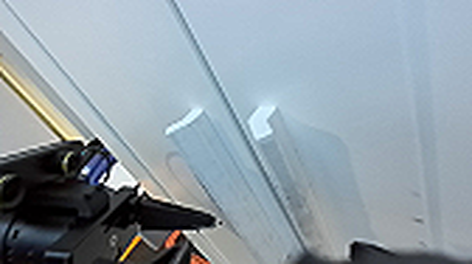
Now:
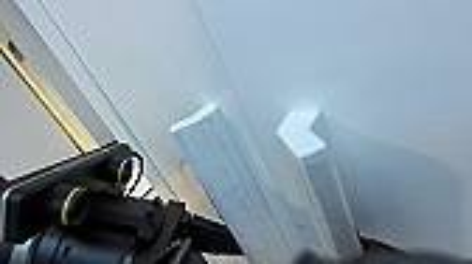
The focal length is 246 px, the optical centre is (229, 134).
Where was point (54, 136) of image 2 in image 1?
[39, 134]
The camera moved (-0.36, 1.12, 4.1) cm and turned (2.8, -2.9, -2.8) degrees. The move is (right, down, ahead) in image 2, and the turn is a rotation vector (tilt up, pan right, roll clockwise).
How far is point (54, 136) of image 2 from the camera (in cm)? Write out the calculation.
Match in image 1: (39, 134)
Lens distortion: small
Corrected for the turn = (39, 134) rotated by (-2.8, 2.9, 2.8) degrees = (58, 137)
Shift in x = 58 - 54 = 4 px, too small to triangulate
Depth by eye: about 185.0 cm
